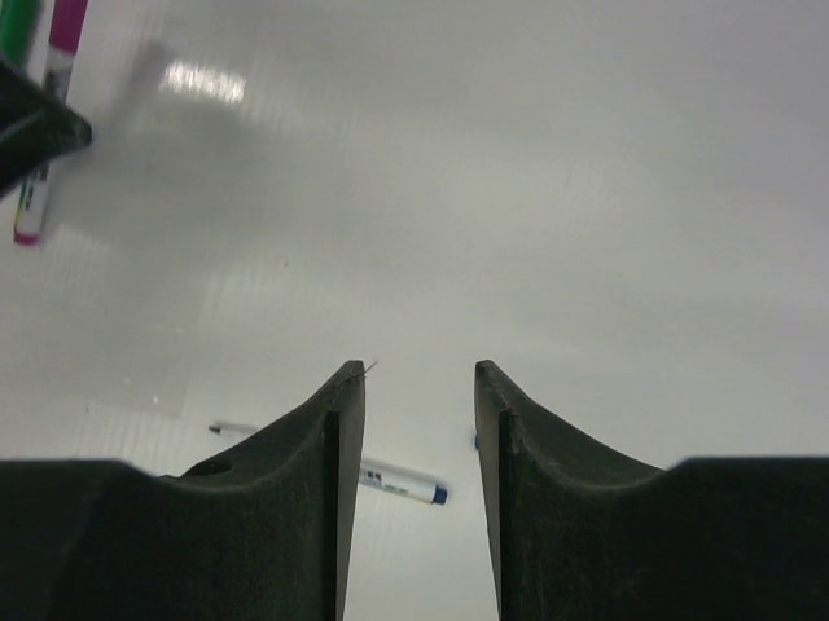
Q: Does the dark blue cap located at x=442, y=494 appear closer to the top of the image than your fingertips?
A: no
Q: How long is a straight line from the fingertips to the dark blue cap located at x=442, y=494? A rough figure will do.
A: 165 mm
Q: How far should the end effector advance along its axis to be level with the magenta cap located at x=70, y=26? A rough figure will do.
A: 176 mm
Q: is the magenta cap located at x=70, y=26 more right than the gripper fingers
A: no
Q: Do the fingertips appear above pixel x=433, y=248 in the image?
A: no
